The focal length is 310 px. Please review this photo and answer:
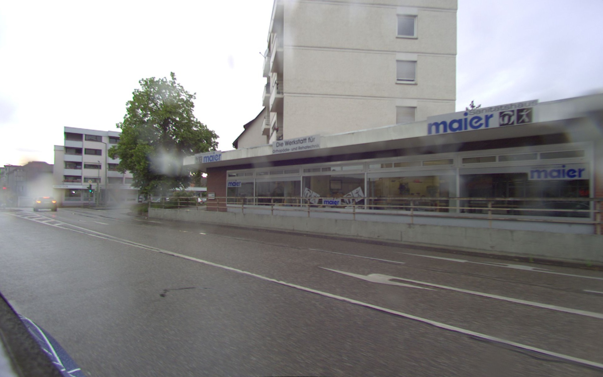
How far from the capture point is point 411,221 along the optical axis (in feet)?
41.2

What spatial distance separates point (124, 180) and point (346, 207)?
214 feet

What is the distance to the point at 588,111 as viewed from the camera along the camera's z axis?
804 cm

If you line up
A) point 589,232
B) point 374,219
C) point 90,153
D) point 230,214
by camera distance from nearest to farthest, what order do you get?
1. point 589,232
2. point 374,219
3. point 230,214
4. point 90,153

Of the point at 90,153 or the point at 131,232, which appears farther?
the point at 90,153

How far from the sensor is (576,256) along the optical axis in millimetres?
7941

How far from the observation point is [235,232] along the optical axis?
14.9m

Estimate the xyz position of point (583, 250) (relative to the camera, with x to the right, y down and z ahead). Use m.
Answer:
(7.22, 1.54, 7.88)

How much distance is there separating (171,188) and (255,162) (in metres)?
13.9

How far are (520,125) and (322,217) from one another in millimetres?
8853

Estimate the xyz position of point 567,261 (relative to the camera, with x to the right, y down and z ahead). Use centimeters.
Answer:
(683, 182, 790)

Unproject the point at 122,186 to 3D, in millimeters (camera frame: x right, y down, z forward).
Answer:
(-37006, -257, 66385)

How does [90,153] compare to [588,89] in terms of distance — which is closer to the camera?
[588,89]

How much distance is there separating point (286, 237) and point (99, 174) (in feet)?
212

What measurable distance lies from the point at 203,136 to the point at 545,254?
30.3 m

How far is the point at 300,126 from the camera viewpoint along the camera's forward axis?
18.5 meters

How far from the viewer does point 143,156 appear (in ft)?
84.5

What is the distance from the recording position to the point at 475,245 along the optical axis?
941 cm

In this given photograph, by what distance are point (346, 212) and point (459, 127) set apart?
241 inches

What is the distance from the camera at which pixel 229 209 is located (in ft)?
58.5

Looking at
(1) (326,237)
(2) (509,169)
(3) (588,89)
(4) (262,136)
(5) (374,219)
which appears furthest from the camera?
(4) (262,136)

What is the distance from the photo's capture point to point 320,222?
13421 mm

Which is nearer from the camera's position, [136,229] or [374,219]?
[374,219]
